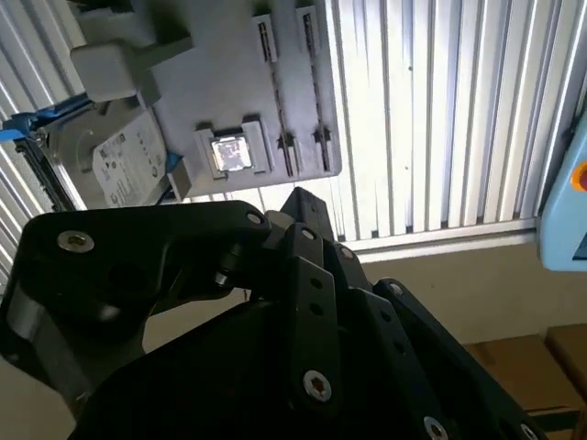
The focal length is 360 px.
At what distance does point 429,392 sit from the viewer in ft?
0.234

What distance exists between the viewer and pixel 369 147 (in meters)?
0.369

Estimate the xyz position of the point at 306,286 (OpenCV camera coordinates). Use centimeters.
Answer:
(0.3, 1.6, 8.7)

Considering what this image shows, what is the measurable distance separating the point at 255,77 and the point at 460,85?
189 millimetres

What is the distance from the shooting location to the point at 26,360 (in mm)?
74

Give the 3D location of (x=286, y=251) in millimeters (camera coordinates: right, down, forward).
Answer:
(-2, 9, 105)

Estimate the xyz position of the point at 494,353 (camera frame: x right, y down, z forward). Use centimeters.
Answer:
(90.3, 59.9, 160.6)

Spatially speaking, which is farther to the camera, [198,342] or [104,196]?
[104,196]

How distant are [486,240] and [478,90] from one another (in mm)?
178

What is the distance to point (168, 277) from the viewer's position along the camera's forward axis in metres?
0.092

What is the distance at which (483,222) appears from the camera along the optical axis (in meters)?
0.414

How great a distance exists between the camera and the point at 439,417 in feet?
0.218

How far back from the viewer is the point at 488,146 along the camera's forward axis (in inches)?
14.39

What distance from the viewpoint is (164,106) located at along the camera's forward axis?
1.123 feet

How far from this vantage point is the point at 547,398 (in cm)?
144.4

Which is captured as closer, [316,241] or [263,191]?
[316,241]

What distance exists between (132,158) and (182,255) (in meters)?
0.238

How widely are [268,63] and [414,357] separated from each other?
29.7cm

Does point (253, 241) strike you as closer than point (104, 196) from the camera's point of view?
Yes

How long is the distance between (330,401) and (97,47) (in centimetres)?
21.0

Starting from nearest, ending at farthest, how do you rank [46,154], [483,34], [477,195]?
[46,154] → [483,34] → [477,195]

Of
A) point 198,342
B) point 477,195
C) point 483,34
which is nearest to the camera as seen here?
point 198,342

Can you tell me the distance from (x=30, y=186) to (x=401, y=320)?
1.463ft
